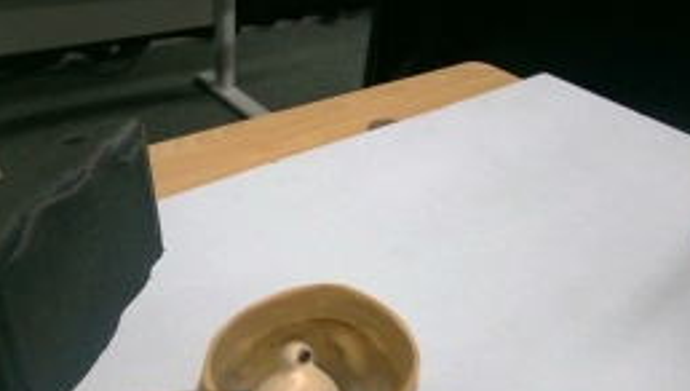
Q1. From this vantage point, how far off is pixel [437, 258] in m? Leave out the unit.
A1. 0.4

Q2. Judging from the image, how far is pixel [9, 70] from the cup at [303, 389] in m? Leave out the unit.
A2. 2.2

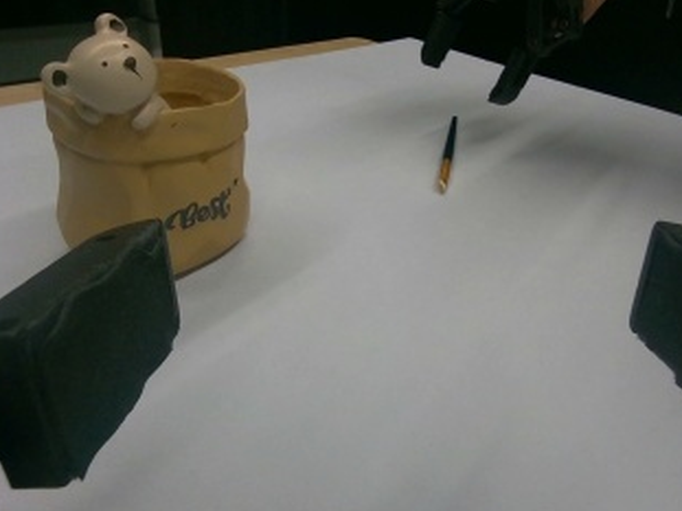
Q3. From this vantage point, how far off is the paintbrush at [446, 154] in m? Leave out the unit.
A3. 0.4

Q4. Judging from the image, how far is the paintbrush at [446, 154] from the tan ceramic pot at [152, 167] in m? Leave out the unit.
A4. 0.2

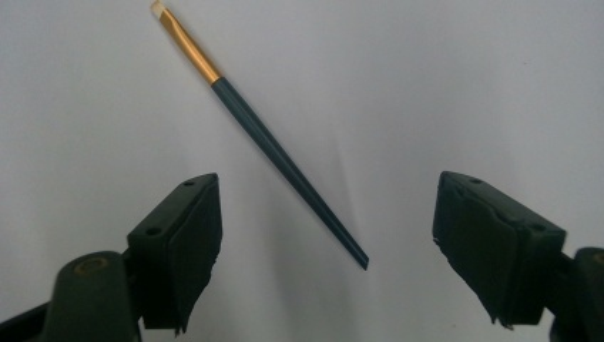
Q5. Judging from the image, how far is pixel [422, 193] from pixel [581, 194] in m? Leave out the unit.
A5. 0.1

